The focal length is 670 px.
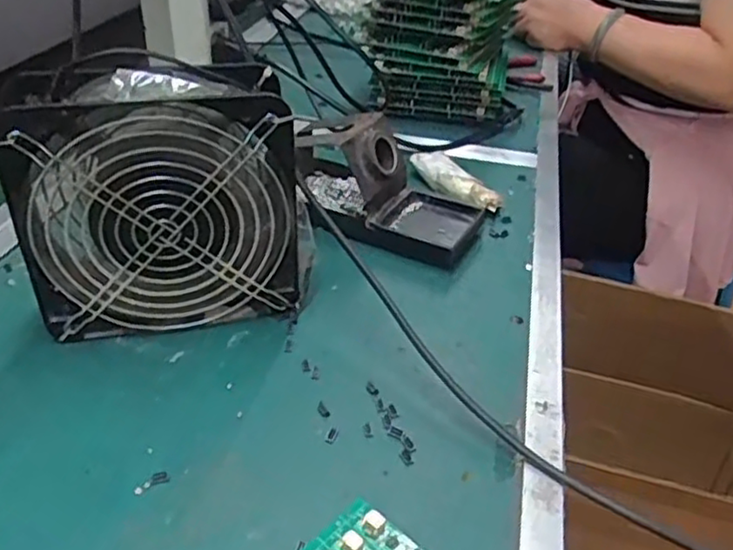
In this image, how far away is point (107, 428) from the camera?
0.362 meters

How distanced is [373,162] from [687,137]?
642 millimetres

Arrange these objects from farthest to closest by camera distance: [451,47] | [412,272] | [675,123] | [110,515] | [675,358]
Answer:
[675,358] > [675,123] > [451,47] > [412,272] > [110,515]

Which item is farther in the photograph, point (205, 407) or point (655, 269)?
point (655, 269)

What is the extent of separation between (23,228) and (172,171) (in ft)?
0.280

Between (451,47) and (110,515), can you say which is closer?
(110,515)

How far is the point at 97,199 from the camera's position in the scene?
1.183ft

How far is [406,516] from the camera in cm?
32.3

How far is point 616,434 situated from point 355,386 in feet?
2.928

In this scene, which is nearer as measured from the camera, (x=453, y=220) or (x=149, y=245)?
(x=149, y=245)

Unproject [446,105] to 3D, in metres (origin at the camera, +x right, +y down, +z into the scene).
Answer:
(0.081, -0.173, 0.679)

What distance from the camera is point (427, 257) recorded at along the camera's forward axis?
48.6 cm

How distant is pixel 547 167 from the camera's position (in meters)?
0.623

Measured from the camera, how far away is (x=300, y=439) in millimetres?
361

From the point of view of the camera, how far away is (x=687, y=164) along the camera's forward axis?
3.113 ft

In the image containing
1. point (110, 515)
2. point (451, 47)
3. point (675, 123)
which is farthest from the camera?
point (675, 123)

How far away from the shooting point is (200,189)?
14.69 inches

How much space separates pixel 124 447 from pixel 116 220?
12.1 centimetres

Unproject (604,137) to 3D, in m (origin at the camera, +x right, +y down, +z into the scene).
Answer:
(0.353, -0.203, 0.978)

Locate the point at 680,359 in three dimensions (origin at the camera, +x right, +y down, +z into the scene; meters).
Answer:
(0.485, 0.131, 1.028)

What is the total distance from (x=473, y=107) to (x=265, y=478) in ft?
1.503

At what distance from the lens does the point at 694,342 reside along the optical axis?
3.278 ft

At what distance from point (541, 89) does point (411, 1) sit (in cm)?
21.4
